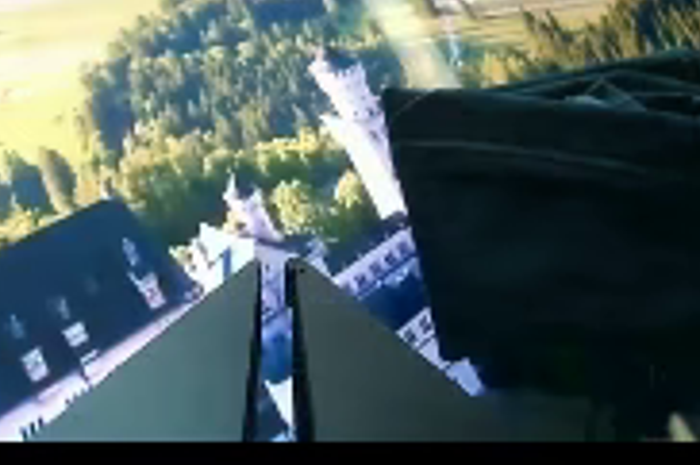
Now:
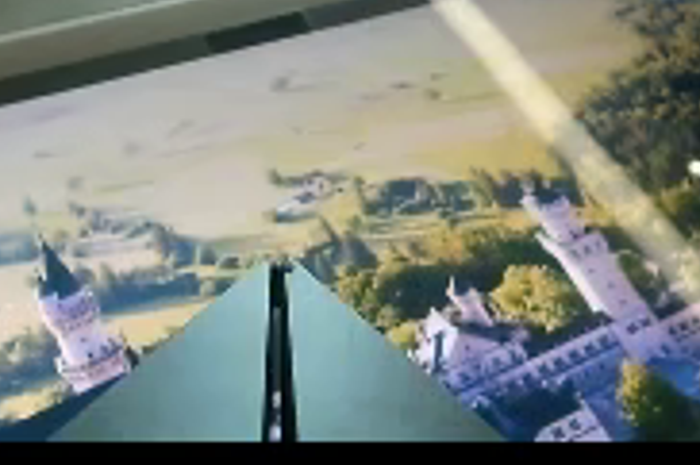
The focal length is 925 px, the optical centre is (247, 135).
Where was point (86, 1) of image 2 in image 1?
out of view
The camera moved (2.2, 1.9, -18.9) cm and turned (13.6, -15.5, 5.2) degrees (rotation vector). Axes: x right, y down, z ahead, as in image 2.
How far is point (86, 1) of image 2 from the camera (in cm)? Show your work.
In image 1: out of view, so can't triangulate
Depth ~ 103.5 cm
